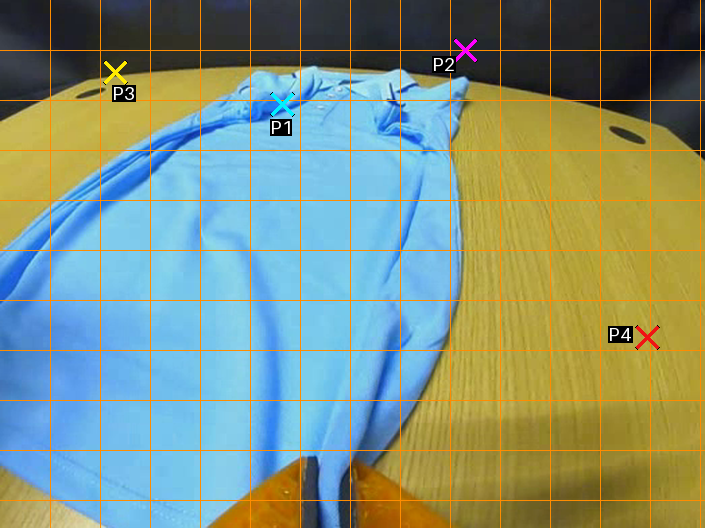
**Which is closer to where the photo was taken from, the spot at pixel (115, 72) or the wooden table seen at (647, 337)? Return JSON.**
{"answer": "wooden table seen at (647, 337)"}

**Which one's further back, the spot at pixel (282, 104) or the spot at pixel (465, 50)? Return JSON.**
{"answer": "spot at pixel (465, 50)"}

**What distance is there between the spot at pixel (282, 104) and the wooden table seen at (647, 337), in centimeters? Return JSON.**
{"answer_cm": 41.7}

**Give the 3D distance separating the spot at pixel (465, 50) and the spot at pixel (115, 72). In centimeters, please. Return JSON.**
{"answer_cm": 63.6}

